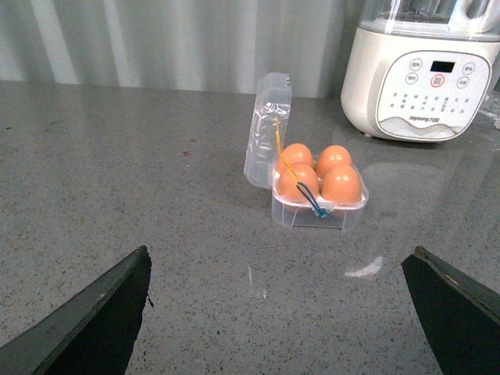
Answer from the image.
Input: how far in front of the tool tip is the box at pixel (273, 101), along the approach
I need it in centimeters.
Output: 18.9 centimeters
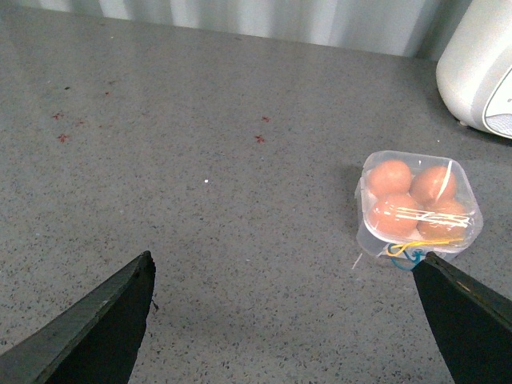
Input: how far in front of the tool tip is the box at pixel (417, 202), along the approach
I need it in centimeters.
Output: 17.3 centimeters
